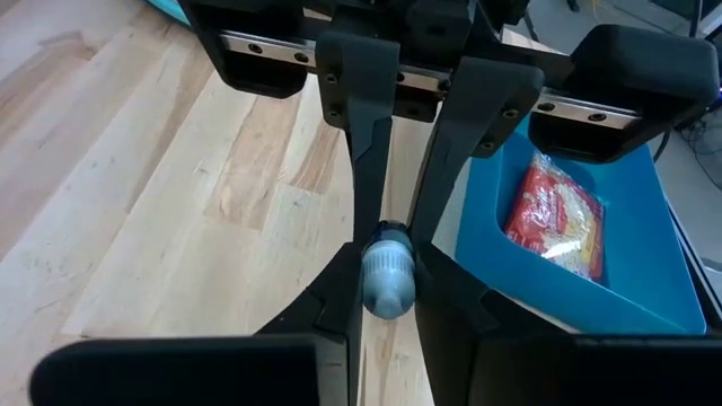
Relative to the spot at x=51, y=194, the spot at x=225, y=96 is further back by ninety-eight millimetres.
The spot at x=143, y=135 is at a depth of two hundred eighty-two millimetres.
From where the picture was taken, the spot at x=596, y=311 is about two hundred eighty-three millimetres away.
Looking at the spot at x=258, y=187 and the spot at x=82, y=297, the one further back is the spot at x=258, y=187.
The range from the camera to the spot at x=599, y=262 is three hundred fifty-five millimetres.
